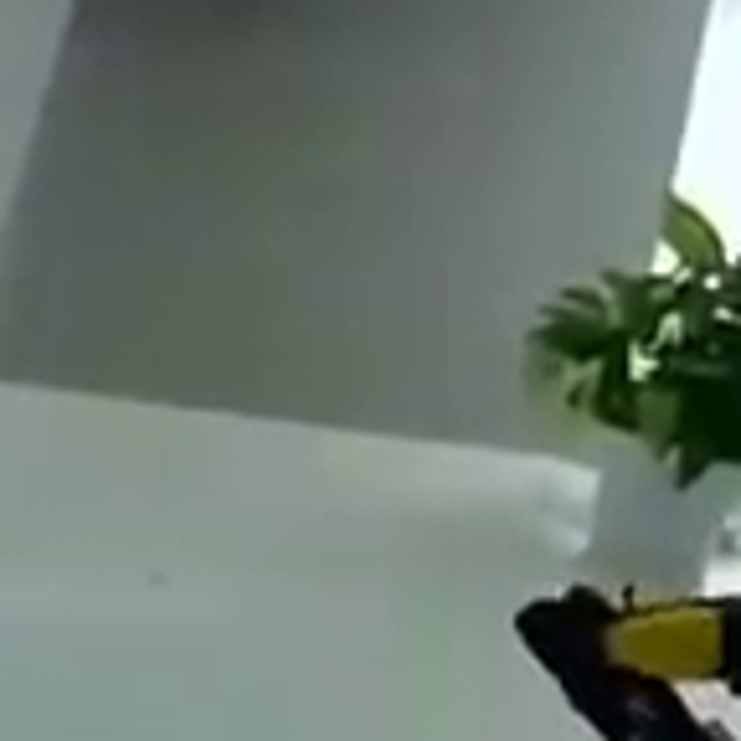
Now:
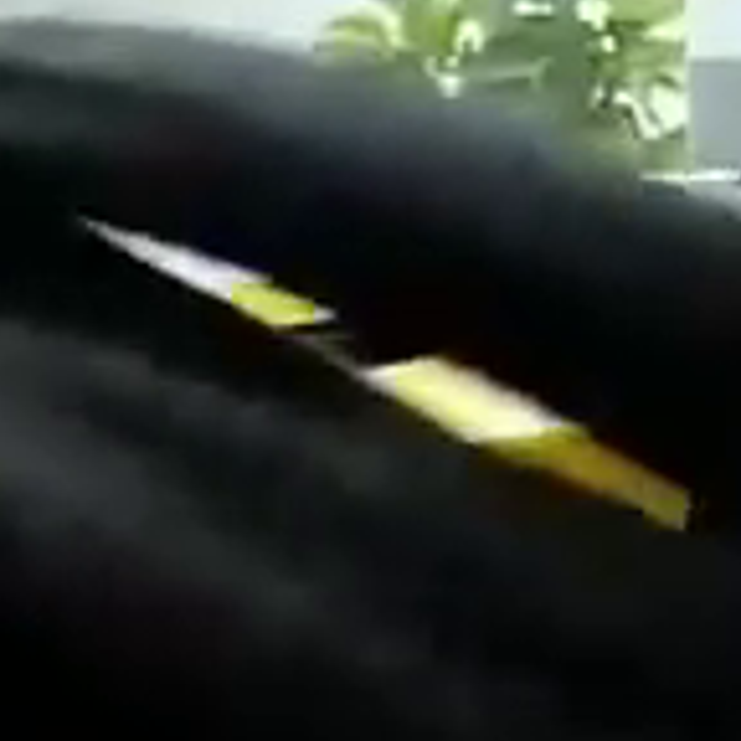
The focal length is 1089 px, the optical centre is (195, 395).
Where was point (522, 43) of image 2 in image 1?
[713, 345]
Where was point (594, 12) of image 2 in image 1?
out of view
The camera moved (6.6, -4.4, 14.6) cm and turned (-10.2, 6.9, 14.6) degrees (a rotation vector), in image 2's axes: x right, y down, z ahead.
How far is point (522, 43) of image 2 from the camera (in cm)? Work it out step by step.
In image 1: (713, 345)
Lens distortion: too large to triangulate
Depth ≈ 79.2 cm
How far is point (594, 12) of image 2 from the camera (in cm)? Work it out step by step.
In image 1: out of view, so can't triangulate
Depth ≈ 80.7 cm
